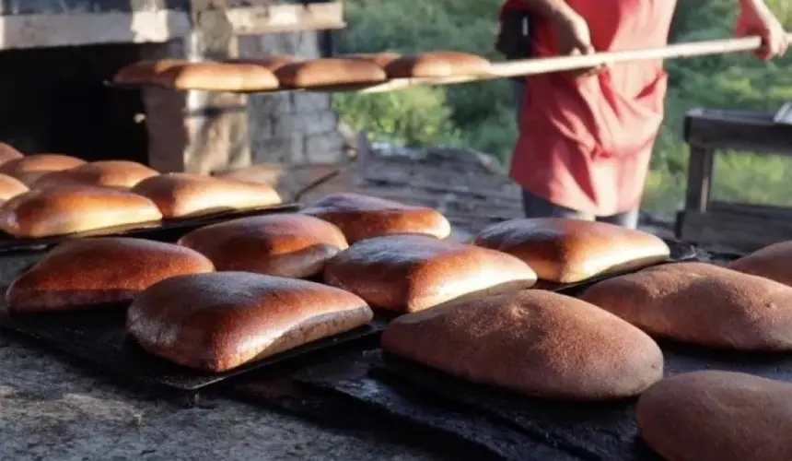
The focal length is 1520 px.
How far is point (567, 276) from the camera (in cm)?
153.0
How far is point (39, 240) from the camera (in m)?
1.725
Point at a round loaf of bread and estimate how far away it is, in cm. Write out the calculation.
Pixel: (530, 345)
Edge pixels: (384, 331), (660, 361)
Apparent span = sqrt((660 - 384)^2 + (361 - 331)^2) = 278 px
True span ≈ 23.0 cm
Depth = focal length * true span / apparent span = 1520 * 23.0 / 278 = 125.8 cm
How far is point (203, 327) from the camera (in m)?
1.288
